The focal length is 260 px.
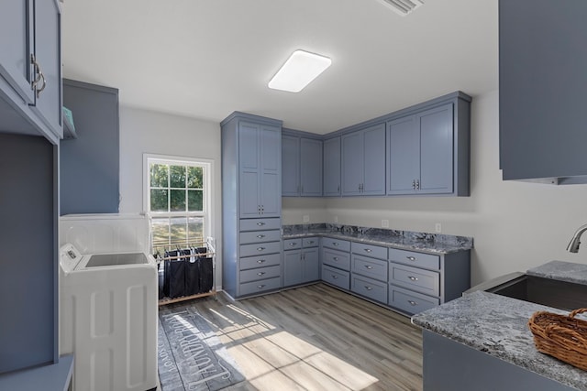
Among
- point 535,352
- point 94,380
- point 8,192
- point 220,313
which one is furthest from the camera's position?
point 220,313

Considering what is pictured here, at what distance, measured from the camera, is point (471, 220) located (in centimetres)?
297

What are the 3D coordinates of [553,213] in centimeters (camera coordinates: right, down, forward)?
(243, 17, 244)

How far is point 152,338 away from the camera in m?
1.79

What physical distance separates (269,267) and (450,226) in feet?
7.98

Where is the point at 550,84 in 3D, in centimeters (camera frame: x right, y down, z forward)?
(69, -30, 70)

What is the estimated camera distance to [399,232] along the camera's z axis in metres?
3.70

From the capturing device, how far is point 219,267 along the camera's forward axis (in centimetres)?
391

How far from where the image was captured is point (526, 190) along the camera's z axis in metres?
2.58

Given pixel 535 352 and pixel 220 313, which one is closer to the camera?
pixel 535 352

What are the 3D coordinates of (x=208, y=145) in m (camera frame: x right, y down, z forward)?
(-1.25, -0.74, 3.84)

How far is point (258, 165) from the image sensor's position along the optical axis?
12.1 feet

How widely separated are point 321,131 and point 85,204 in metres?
3.36

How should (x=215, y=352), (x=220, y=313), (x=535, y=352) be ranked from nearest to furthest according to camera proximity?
(x=535, y=352) → (x=215, y=352) → (x=220, y=313)

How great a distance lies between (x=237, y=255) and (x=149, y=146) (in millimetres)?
1834

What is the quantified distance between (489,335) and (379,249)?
2.54 m

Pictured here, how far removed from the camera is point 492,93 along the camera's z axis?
277 centimetres

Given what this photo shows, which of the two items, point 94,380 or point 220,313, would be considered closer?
point 94,380

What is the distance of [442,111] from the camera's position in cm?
295

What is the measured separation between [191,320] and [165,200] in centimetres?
162

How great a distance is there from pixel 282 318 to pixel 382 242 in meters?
1.56

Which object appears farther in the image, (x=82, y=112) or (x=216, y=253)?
(x=216, y=253)

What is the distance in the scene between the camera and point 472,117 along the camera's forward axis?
2955 millimetres
